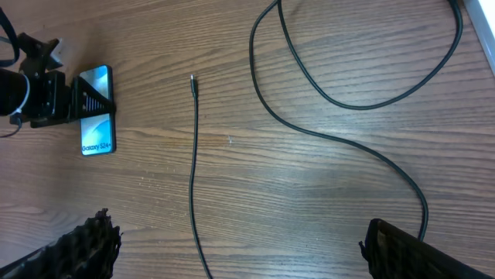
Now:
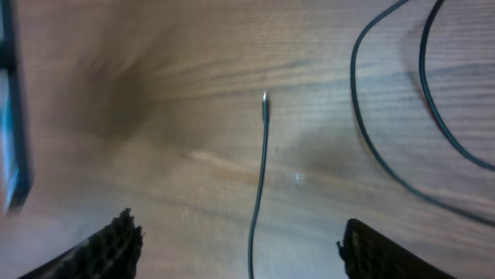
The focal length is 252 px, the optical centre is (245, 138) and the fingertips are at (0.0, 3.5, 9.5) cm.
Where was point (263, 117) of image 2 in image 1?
[192, 92]
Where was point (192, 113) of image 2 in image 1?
[144, 96]
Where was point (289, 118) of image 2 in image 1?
[212, 91]
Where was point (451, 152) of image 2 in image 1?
[320, 99]
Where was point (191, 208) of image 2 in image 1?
[146, 173]
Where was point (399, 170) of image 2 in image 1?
[288, 117]
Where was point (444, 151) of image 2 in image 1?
[316, 99]
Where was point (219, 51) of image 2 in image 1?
[160, 48]
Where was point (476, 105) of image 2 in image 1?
[331, 63]
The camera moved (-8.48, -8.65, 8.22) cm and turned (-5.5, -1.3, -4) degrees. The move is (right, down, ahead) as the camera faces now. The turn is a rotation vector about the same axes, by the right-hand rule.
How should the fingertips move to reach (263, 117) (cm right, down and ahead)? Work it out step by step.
Same point in image 1: (192, 92)
Lens distortion: small
With the camera's turn undone = (192, 92) rotated by (5.5, 1.3, 4) degrees = (201, 63)
Parallax in x = 201 - 263 = -62 px
Pixels from centre = 201 - 245 = -44 px
Depth = (focal length · move right - pixels from centre · move ahead) / parallax = (252 · (-8.48) - (-44) · 8.22) / (-62) = (-2136.96 - (-361.68)) / (-62) = -1775.28 / (-62) = 28.6 cm
Right of the camera = (x - centre x) · depth / focal length = (263 - 245) · 28.6 / 252 = 2.0 cm
Down from the camera = (y - centre y) · depth / focal length = (117 - 138) · 28.6 / 252 = -2.4 cm
From the fingertips = (right, down, depth) - fingertips = (2.0, -2.4, 28.6) - (0.0, 3.5, 9.5) = (2.0, -5.9, 19.1) cm
Between the fingers? no
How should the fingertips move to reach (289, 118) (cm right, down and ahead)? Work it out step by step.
Same point in image 1: (212, 91)
Lens distortion: small
With the camera's turn undone = (212, 91) rotated by (5.5, 1.3, 4) degrees = (221, 64)
Parallax in x = 221 - 289 = -68 px
Pixels from centre = 221 - 245 = -24 px
Depth = (focal length · move right - pixels from centre · move ahead) / parallax = (252 · (-8.48) - (-24) · 8.22) / (-68) = (-2136.96 - (-197.28)) / (-68) = -1939.68 / (-68) = 28.5 cm
Right of the camera = (x - centre x) · depth / focal length = (289 - 245) · 28.5 / 252 = 5.0 cm
Down from the camera = (y - centre y) · depth / focal length = (118 - 138) · 28.5 / 252 = -2.3 cm
From the fingertips = (right, down, depth) - fingertips = (5.0, -2.3, 28.5) - (0.0, 3.5, 9.5) = (5.0, -5.8, 19.0) cm
Between the fingers? no
